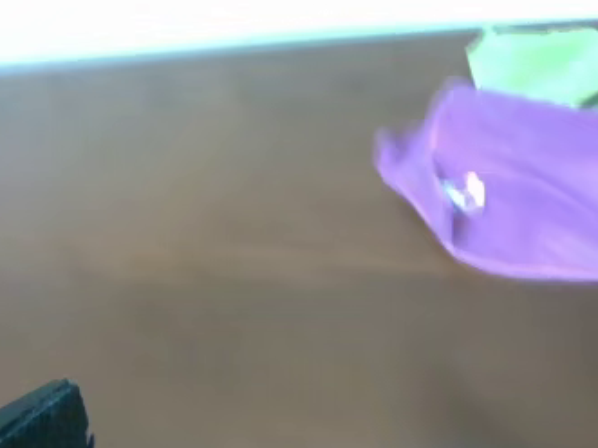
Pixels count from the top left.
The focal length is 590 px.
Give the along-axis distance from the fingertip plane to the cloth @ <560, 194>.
255 mm

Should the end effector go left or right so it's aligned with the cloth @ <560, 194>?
Right

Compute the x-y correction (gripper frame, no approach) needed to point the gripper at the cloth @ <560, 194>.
119 mm right; 67 mm down

